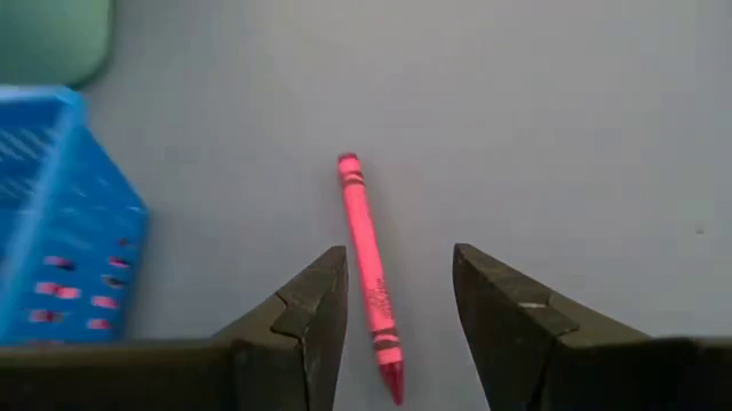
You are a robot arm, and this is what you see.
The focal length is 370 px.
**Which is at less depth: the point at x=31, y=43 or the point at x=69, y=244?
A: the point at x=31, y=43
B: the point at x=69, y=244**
B

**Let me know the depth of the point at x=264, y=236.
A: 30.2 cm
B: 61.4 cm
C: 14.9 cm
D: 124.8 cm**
C

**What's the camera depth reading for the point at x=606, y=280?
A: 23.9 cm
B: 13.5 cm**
B

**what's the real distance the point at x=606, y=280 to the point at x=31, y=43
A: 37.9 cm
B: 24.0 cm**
B

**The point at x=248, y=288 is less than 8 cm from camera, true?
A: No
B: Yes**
A

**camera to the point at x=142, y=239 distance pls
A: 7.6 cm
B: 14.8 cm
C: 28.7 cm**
B

